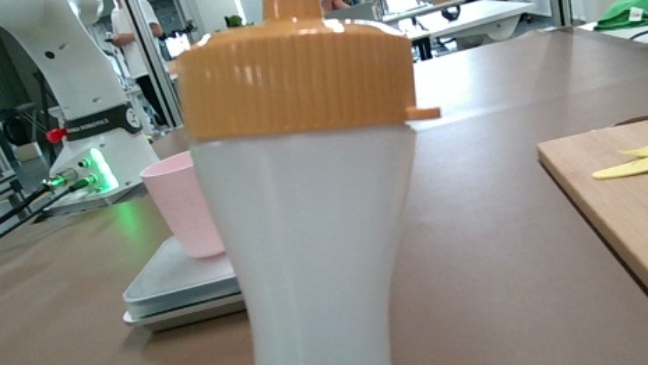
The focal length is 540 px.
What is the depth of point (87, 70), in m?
0.913
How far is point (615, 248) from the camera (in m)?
0.378
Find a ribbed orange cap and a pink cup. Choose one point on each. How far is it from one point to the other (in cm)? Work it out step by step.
Ribbed orange cap: pixel (298, 72), depth ≈ 9.6 cm
Pink cup: pixel (169, 179), depth ≈ 42.8 cm
Gap in the image plane ≈ 14.7 cm
Depth gap = 42.8 - 9.6 = 33.2 cm
Total distance = √(gap in the image plane² + depth gap²) = √(14.7² + 33.2²) = 36.3 cm
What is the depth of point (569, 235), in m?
0.423
